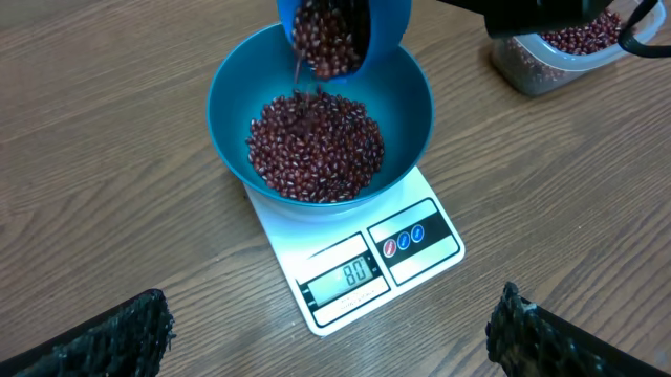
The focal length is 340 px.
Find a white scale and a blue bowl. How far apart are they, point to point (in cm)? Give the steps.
White scale: pixel (358, 252), depth ≈ 29.0 cm
Blue bowl: pixel (255, 73), depth ≈ 28.9 cm
Offset in the image plane ≈ 17.6 cm
Depth offset = 29.0 − 28.9 = 0.1 cm
Distance = √(offset in the image plane² + depth offset²) = √(17.6² + 0.1²) = 17.6 cm
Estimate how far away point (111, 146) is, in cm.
34.2
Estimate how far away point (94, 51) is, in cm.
38.8
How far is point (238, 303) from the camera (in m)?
0.29
